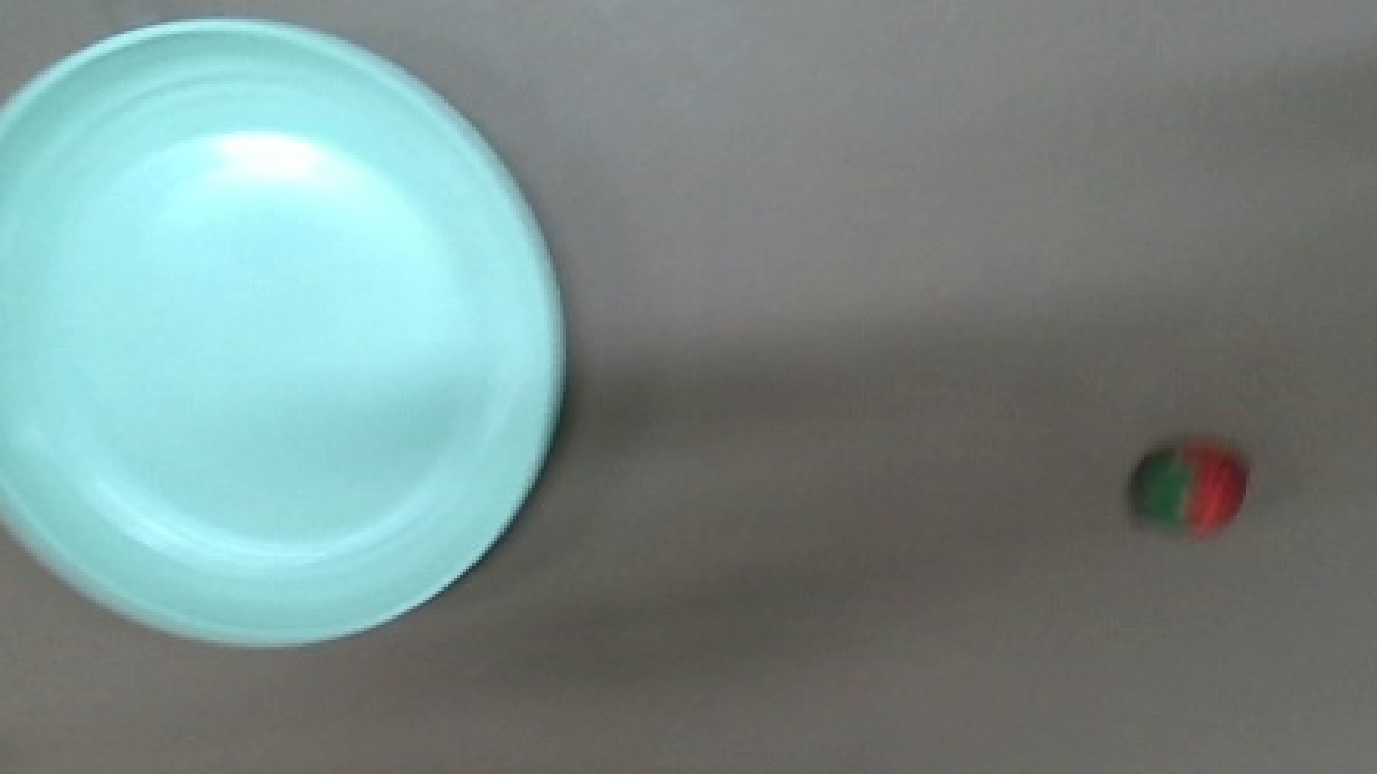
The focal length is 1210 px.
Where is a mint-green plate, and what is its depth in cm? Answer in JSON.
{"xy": [247, 315], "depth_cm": 39.8}
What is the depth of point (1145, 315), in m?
0.402
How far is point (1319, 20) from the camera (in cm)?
37.4
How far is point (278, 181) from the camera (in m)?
0.386
